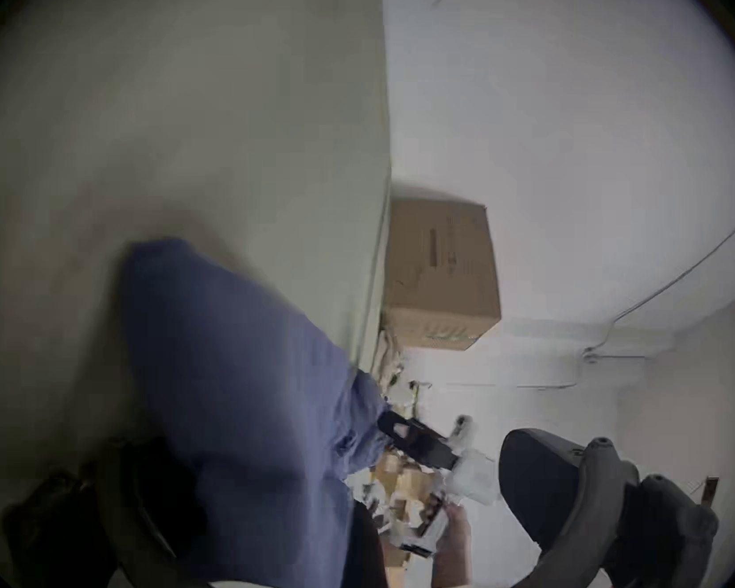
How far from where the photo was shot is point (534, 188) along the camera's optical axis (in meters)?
0.967

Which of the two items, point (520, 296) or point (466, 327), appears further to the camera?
point (520, 296)

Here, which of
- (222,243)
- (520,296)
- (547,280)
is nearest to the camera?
(222,243)

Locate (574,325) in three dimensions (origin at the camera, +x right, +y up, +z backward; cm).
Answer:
(234.4, -31.3, -221.5)

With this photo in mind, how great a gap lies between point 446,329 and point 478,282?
250 mm

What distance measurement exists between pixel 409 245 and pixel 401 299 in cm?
25.6

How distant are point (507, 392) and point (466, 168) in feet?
9.522

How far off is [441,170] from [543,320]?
2081 mm

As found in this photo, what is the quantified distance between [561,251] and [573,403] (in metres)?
2.852

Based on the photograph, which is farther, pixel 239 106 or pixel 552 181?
pixel 552 181

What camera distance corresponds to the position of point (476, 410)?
270.7 centimetres

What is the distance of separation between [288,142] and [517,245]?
1.552 meters

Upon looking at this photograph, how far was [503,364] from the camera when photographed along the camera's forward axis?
2.946m

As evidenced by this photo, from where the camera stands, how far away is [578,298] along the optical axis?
1.764 meters

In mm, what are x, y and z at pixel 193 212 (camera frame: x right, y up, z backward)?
(-67, 33, -79)

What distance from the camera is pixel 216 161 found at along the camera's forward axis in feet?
0.283

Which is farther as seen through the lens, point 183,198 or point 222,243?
point 222,243

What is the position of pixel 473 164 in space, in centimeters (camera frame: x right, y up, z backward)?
(45.8, 56.6, -94.2)

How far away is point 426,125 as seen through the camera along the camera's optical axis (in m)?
0.818

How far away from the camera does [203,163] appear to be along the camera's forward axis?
0.079 metres

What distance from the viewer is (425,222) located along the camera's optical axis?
3.627 feet

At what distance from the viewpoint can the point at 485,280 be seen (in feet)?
3.208

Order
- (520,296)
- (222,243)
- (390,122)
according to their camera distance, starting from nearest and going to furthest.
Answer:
(222,243) → (390,122) → (520,296)
